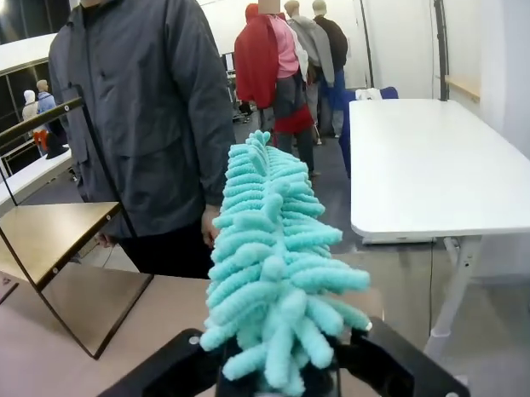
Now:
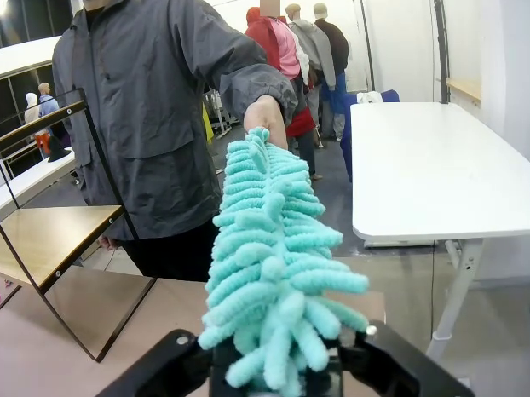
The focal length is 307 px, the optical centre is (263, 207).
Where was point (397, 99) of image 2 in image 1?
[396, 95]
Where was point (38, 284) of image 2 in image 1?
[35, 281]
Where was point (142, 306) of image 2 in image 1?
[140, 303]
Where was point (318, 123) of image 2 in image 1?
[316, 120]
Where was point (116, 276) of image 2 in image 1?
[114, 273]
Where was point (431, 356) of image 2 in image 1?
[428, 353]
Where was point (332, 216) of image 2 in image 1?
[330, 213]
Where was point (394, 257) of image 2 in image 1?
[393, 254]
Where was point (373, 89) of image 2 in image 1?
[372, 85]
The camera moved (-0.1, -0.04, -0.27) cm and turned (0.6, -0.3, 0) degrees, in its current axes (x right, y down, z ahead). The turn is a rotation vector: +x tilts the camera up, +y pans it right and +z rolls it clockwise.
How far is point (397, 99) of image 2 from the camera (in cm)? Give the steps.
Match in image 1: (396, 95)
Lens distortion: too large to triangulate
Depth by eye ≈ 207.4 cm
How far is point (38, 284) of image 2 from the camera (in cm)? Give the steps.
Match in image 1: (35, 281)
Lens distortion: too large to triangulate
Depth by eye ≈ 30.7 cm
